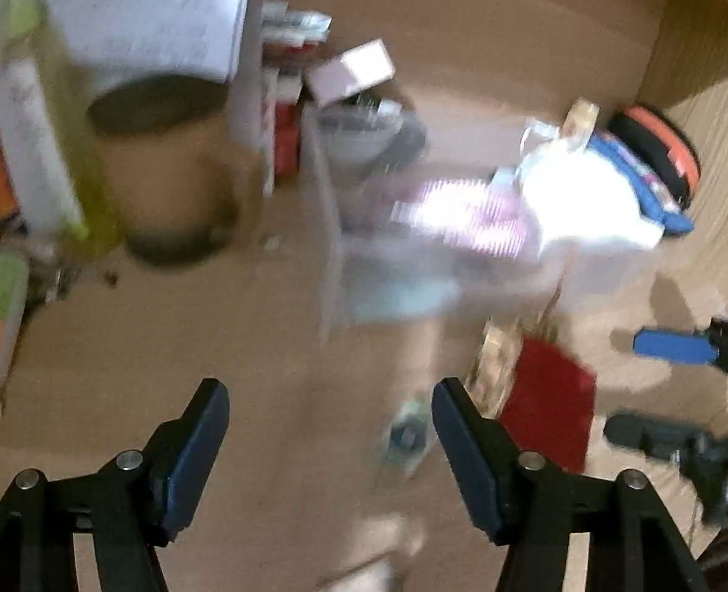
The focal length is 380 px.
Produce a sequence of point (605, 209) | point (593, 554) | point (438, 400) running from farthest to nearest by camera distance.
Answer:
point (605, 209)
point (438, 400)
point (593, 554)

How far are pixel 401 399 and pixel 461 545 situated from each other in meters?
0.09

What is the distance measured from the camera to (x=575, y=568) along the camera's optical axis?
144 millimetres

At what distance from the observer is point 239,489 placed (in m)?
0.16

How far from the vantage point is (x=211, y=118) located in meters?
0.18

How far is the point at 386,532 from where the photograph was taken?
0.15 metres

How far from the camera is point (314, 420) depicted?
188 mm

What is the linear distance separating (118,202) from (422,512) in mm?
244

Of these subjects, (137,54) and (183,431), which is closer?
(183,431)

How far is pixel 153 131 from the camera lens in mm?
158

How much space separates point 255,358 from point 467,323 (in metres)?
0.14

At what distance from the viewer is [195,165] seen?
185 millimetres

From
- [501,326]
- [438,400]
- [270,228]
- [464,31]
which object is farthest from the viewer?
[464,31]

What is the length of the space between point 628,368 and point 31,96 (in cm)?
44.2

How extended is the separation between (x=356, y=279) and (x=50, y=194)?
22.5 centimetres

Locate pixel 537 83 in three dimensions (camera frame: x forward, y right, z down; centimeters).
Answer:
(38.8, 22.6, -26.4)

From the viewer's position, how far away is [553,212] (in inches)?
8.01

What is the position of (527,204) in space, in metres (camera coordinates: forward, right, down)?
(0.164, 0.078, -0.043)

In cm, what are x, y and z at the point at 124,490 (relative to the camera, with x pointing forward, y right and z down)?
(5.7, -4.7, 4.0)

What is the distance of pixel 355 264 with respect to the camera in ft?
0.57

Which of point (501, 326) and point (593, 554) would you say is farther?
point (501, 326)

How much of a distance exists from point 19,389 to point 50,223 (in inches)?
5.12

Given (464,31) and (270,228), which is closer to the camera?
(270,228)
